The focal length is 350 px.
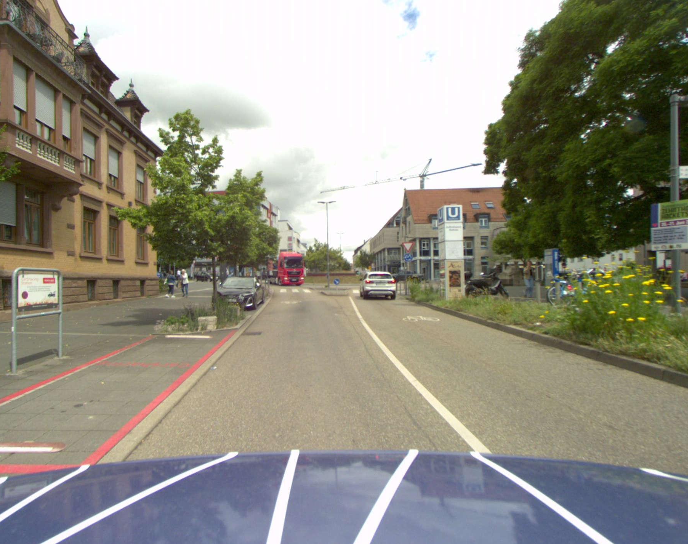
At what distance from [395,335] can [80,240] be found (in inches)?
512

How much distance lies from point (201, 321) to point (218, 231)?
275 cm

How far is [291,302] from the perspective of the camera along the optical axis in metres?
19.5

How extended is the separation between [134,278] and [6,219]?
26.1 ft

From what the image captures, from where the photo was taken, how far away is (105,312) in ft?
43.2

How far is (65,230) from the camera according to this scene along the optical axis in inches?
476

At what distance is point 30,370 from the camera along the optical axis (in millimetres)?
5366

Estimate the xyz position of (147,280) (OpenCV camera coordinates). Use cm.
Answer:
(-1142, 46, 1890)

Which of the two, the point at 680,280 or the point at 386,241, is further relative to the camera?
the point at 386,241

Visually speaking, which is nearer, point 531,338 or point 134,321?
point 531,338

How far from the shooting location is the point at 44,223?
1108 cm

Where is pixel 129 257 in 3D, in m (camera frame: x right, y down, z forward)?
(-11.35, -0.76, 17.08)

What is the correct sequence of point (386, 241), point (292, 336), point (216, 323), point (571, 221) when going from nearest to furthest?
point (292, 336) → point (216, 323) → point (571, 221) → point (386, 241)

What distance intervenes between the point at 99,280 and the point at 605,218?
20.7 m

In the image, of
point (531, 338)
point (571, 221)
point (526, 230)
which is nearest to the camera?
point (531, 338)

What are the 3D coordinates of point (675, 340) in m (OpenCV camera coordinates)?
(4.95, 1.05, 6.09)

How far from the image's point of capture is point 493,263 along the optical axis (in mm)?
60916

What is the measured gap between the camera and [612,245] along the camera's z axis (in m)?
15.3

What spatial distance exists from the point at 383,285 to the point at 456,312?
7382 millimetres

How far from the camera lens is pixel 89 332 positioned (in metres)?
8.81

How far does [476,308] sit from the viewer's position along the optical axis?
1191cm

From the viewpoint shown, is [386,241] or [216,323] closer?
[216,323]

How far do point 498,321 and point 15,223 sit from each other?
14.6 metres
